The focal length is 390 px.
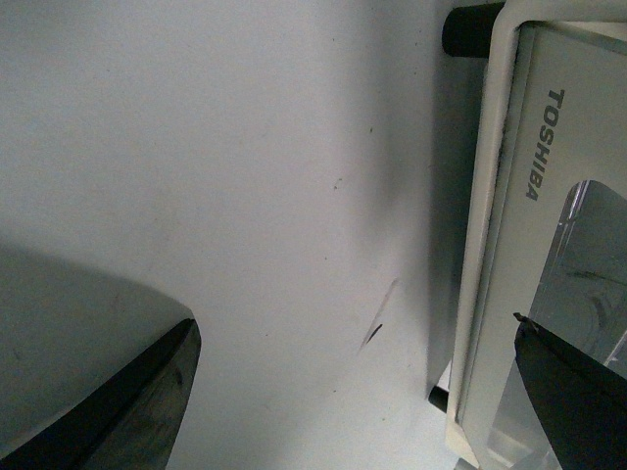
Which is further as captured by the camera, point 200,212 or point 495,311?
point 495,311

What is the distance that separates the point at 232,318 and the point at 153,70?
0.07 m

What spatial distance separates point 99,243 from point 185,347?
0.03m

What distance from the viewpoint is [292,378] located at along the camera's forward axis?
5.67 inches

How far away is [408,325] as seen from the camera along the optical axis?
0.23 m

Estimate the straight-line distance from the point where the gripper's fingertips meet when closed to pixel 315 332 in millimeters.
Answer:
47

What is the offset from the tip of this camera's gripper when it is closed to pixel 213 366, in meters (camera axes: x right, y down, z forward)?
(-0.037, 0.014, 0.006)

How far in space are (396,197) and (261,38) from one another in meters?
0.09

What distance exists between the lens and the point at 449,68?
0.526 feet

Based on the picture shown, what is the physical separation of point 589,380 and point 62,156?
104 millimetres

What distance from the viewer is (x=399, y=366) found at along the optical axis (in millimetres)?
246

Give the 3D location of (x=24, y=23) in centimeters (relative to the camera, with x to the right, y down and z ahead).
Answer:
(-4.1, -3.1, 5.5)

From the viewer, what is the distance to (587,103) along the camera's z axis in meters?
0.11

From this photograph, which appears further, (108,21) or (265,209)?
(265,209)

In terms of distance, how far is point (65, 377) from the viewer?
7.7 centimetres

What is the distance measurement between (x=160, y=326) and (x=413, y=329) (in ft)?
0.61

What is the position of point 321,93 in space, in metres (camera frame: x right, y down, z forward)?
(0.002, -0.040, 0.106)

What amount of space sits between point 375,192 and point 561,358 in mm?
82

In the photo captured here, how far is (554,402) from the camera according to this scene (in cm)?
8.4

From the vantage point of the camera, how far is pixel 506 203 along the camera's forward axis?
153mm

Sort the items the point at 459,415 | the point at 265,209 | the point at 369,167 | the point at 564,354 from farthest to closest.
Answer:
the point at 459,415 > the point at 369,167 > the point at 265,209 > the point at 564,354

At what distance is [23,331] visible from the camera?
68 mm

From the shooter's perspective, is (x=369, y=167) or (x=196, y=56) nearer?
(x=196, y=56)

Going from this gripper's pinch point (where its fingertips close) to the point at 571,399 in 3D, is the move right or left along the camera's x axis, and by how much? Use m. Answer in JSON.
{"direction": "right", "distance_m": 0.044}

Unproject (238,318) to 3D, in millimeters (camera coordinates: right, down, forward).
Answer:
(-21, 22, 110)

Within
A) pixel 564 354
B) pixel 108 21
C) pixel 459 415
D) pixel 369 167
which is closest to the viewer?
pixel 108 21

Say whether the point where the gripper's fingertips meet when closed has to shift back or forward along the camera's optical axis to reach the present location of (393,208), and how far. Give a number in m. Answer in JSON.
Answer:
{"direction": "forward", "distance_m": 0.060}
